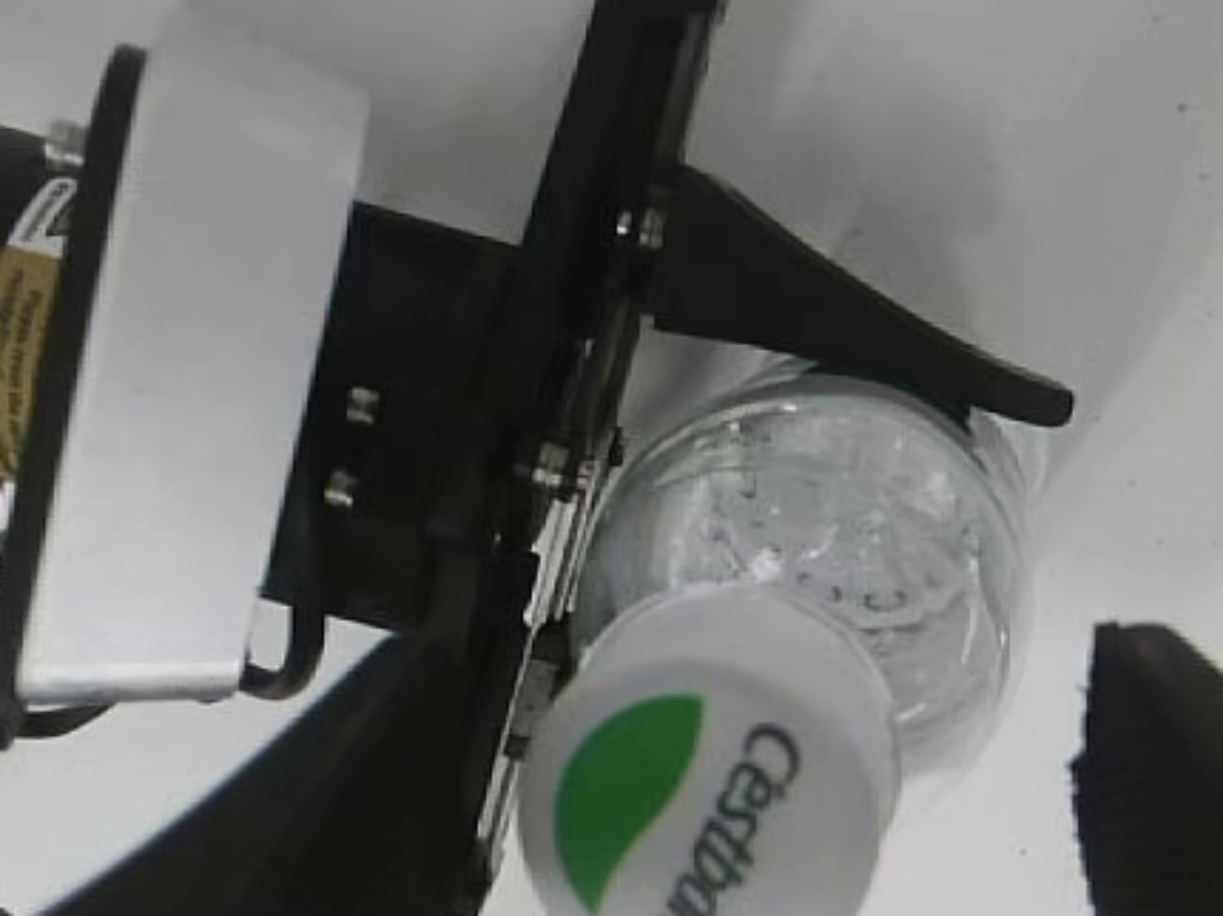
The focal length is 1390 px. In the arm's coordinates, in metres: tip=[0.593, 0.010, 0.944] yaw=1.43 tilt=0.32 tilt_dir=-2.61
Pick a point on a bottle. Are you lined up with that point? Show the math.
Bottle: pixel (794, 615)
Where the gripper would land: (781, 717)
Gap right in the image ≈ -0.002 m
Gap up in the image ≈ 0.005 m
Image right, in the arm's axes = (cos(yaw), sin(yaw)) = (cos(1.43), sin(1.43)) = (0.140, 0.990)
Image up, in the arm's axes = (-sin(yaw), cos(yaw)) = (-0.990, 0.140)
Move = gap right × image right + gap up × image up = -0.002 × (0.140, 0.990) + 0.005 × (-0.990, 0.140) = (-0.005, -0.001) m
New position = tip + move = (0.593, 0.010) + (-0.005, -0.001) = (0.588, 0.009) m
Length of the move = √((-0.005)² + (-0.001)²) = 0.005 m
Lined up (within 0.02 m)? 0.005 < 0.02, so yes
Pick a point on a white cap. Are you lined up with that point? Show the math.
White cap: pixel (712, 772)
Where the gripper would land: (781, 717)
Gap right in the image ≈ -0.006 m
Gap up in the image ≈ -0.005 m
Image right, in the arm's axes = (cos(yaw), sin(yaw)) = (cos(1.43), sin(1.43)) = (0.140, 0.990)
Image up, in the arm's axes = (-sin(yaw), cos(yaw)) = (-0.990, 0.140)
Move = gap right × image right + gap up × image up = -0.006 × (0.140, 0.990) + (-0.005) × (-0.990, 0.140) = (0.004, -0.007) m
New position = tip + move = (0.593, 0.010) + (0.004, -0.007) = (0.597, 0.003) m
Length of the move = √(0.004² + (-0.007)²) = 0.008 m
Lined up (within 0.02 m)? 0.008 < 0.02, so yes
